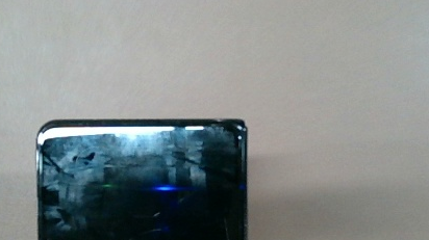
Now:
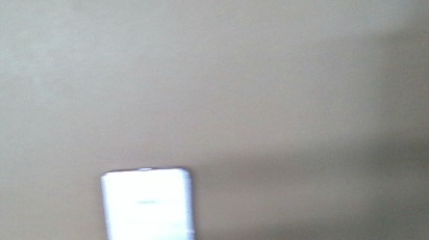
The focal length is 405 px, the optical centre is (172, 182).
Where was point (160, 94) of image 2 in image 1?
[307, 45]
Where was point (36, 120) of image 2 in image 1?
[104, 82]
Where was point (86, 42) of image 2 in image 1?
out of view
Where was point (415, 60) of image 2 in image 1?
out of view
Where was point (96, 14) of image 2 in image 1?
out of view
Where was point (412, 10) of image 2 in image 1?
out of view
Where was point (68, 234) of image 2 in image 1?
out of view
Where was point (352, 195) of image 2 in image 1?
out of view
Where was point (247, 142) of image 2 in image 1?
out of view
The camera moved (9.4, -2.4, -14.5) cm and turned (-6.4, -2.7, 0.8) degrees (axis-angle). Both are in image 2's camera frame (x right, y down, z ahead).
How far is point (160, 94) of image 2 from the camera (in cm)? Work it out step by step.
Same point in image 1: (307, 45)
Lens distortion: small
With the camera's turn undone = (307, 45) rotated by (6.4, 2.7, -0.8) degrees = (333, -13)
Parallax in x = 333 - 160 = 173 px
Pixels from centre = 333 - 172 = 161 px
Depth = (focal length × move right - pixels from centre × move ahead) / parallax = (405 × 9.4 - 161 × (-14.5)) / 173 = (3807 - (-2334.5)) / 173 = 6141.5 / 173 = 35.5 cm
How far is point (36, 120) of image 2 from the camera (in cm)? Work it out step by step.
Same point in image 1: (104, 82)
Lens distortion: small
With the camera's turn undone = (104, 82) rotated by (6.4, 2.7, -0.8) degrees = (120, 34)
Parallax in y = 34 - 120 = -86 px
Pixels from centre = 34 - 182 = -148 px
Depth = (focal length × move down - pixels from centre × move ahead) / parallax = (405 × (-2.4) - (-148) × (-14.5)) / (-86) = (-972 - 2146) / (-86) = -3118 / (-86) = 36.3 cm
